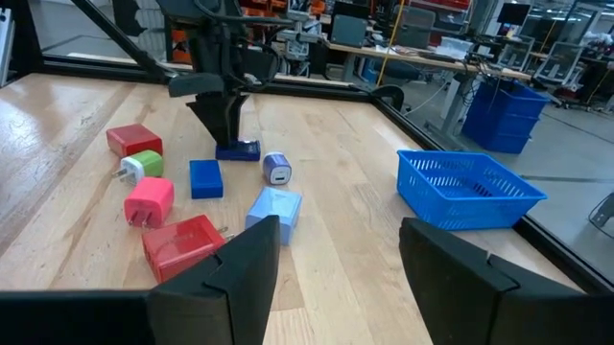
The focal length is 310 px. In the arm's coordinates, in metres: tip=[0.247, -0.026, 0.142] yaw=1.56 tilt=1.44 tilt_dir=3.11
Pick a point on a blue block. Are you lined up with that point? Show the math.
Blue block: at (278, 202)
Spot straight below the gripper: below the image
Gap right in the image: about -0.026 m
Gap up in the image: about 0.180 m
Image right, in the arm's axes = (cos(yaw), sin(yaw)) = (cos(1.56), sin(1.56)) = (0.011, 1.000)
Image up, in the arm's axes = (-sin(yaw), cos(yaw)) = (-1.000, 0.011)
Move = gap right * image right + gap up * image up = -0.026 * (0.011, 1.000) + 0.180 * (-1.000, 0.011) = (-0.180, -0.024) m
Target = tip + move = (0.247, -0.026) + (-0.180, -0.024) = (0.067, -0.050) m
Distance to move = sqrt((-0.180)^2 + (-0.024)^2) = 0.182 m
Lined up (within 0.02 m)? 0.182 >= 0.02, so no
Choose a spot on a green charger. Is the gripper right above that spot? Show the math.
Green charger: at (141, 164)
Spot straight below the gripper: below the image
Gap right in the image: about -0.180 m
Gap up in the image: about 0.214 m
Image right, in the arm's axes = (cos(yaw), sin(yaw)) = (cos(1.56), sin(1.56)) = (0.011, 1.000)
Image up, in the arm's axes = (-sin(yaw), cos(yaw)) = (-1.000, 0.011)
Move = gap right * image right + gap up * image up = -0.180 * (0.011, 1.000) + 0.214 * (-1.000, 0.011) = (-0.216, -0.178) m
Target = tip + move = (0.247, -0.026) + (-0.216, -0.178) = (0.031, -0.204) m
Distance to move = sqrt((-0.216)^2 + (-0.178)^2) = 0.280 m
Lined up (within 0.02 m)? 0.280 >= 0.02, so no
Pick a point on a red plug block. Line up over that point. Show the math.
Red plug block: at (130, 139)
Spot straight below the gripper: below the image
Gap right in the image: about -0.217 m
Gap up in the image: about 0.266 m
Image right, in the arm's axes = (cos(yaw), sin(yaw)) = (cos(1.56), sin(1.56)) = (0.011, 1.000)
Image up, in the arm's axes = (-sin(yaw), cos(yaw)) = (-1.000, 0.011)
Move = gap right * image right + gap up * image up = -0.217 * (0.011, 1.000) + 0.266 * (-1.000, 0.011) = (-0.268, -0.214) m
Target = tip + move = (0.247, -0.026) + (-0.268, -0.214) = (-0.021, -0.240) m
Distance to move = sqrt((-0.268)^2 + (-0.214)^2) = 0.343 m
Lined up to begin with (within 0.02 m)? 0.343 >= 0.02, so no
